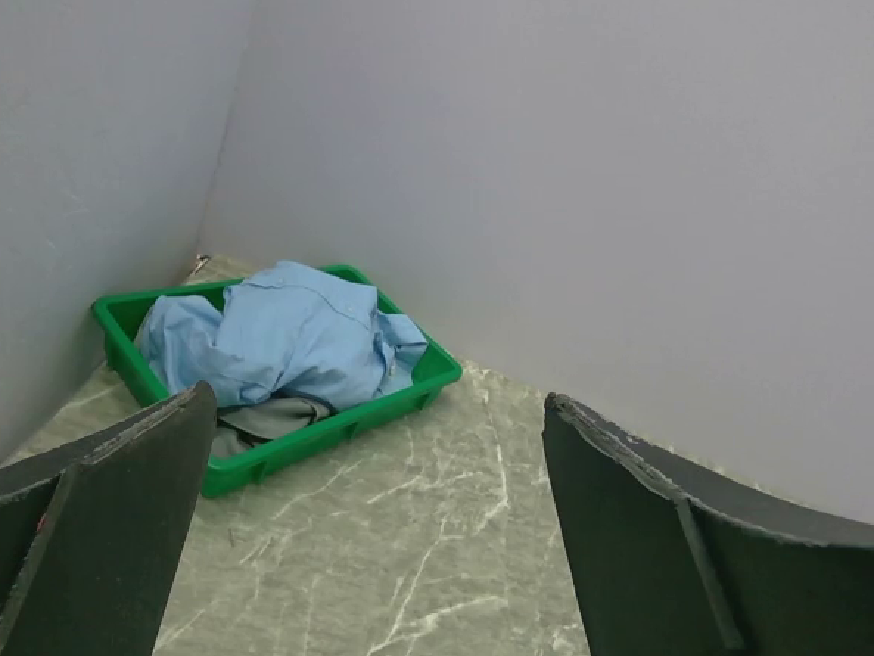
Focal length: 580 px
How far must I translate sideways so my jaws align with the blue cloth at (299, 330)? left by 9.9 centimeters
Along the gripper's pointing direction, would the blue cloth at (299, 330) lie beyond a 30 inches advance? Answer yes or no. no
